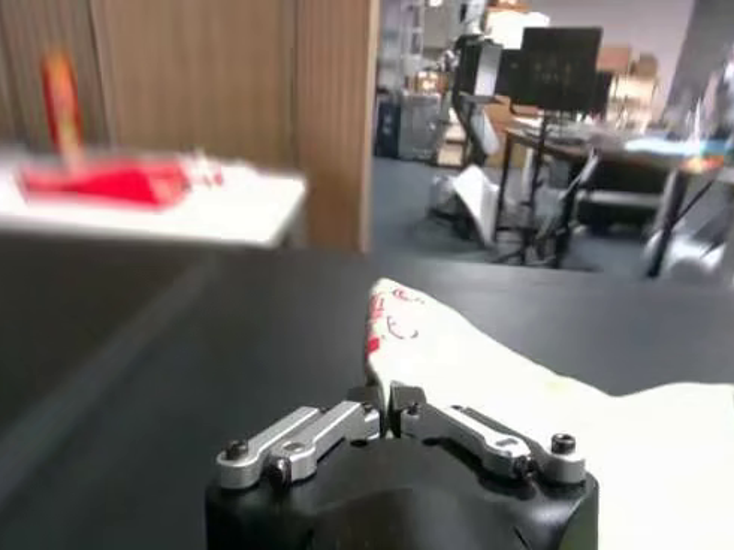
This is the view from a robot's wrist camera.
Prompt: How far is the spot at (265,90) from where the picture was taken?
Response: 1.325 meters

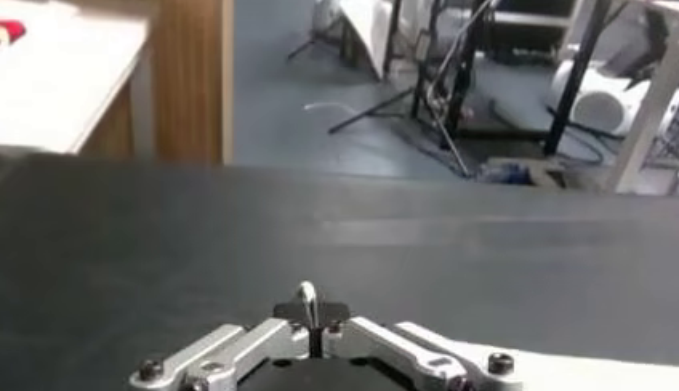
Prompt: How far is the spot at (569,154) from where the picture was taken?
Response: 2.454 meters

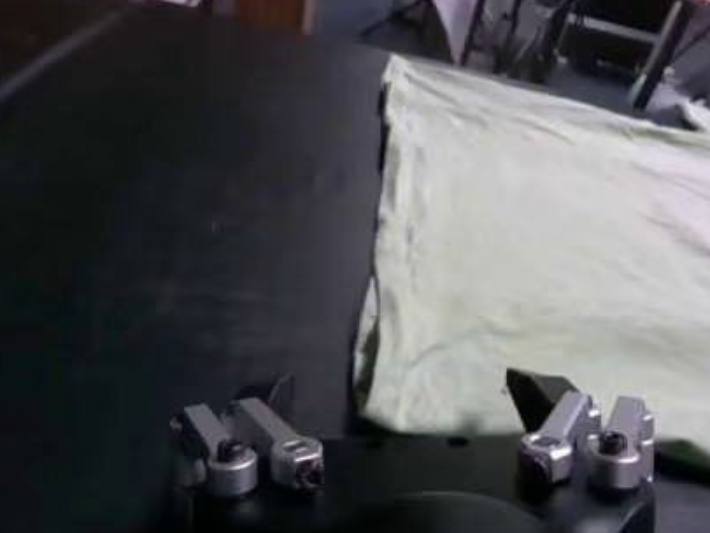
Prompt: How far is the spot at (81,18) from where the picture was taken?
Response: 0.492 meters

